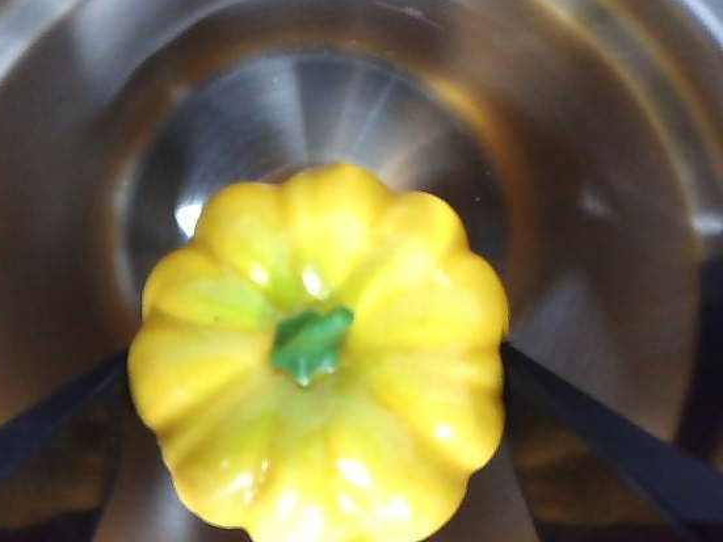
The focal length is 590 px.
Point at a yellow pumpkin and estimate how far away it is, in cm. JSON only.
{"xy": [316, 360], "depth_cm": 9.9}
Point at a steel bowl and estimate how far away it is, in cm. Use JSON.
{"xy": [42, 173], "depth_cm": 14.2}
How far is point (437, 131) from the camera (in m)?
0.192
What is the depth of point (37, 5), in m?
0.120
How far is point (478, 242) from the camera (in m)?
0.199
